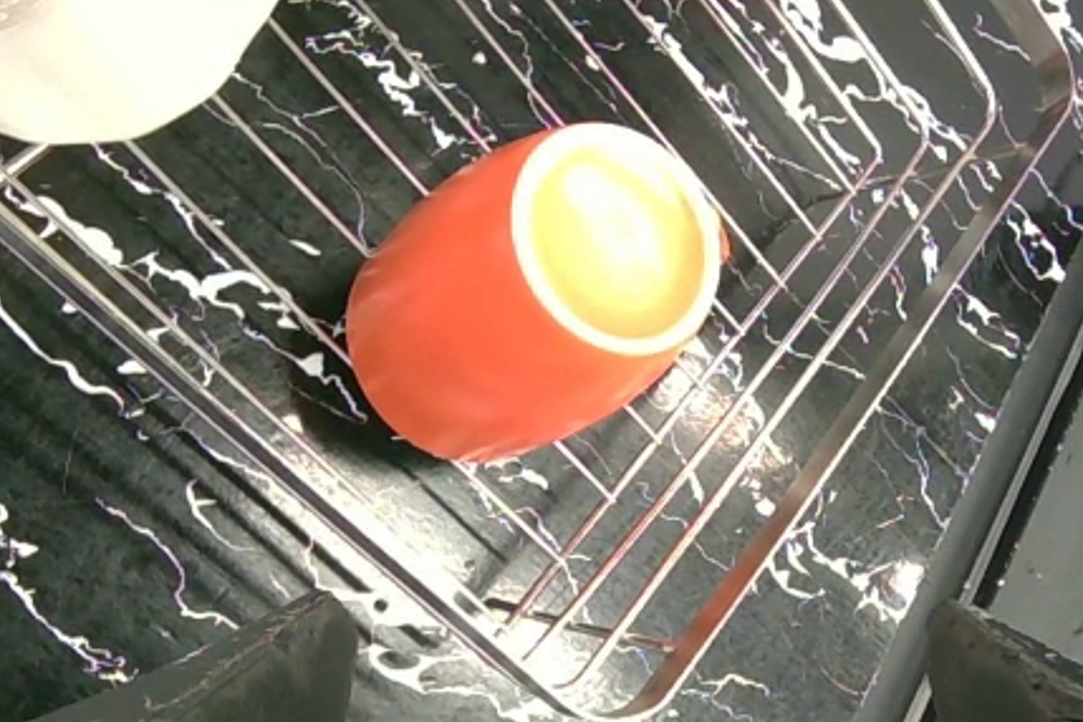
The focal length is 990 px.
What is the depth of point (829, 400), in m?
0.437
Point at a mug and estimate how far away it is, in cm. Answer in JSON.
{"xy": [533, 296], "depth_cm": 22.6}
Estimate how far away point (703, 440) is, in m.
0.401
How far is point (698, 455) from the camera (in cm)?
39.6
